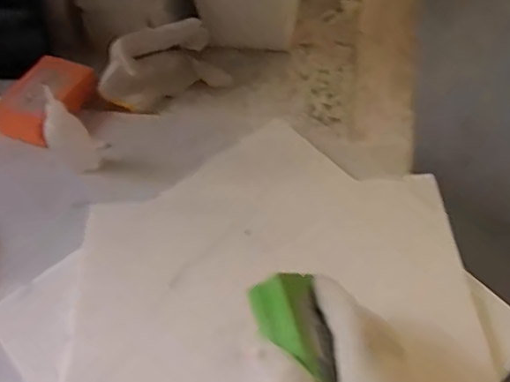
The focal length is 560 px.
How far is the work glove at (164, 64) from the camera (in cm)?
60.1
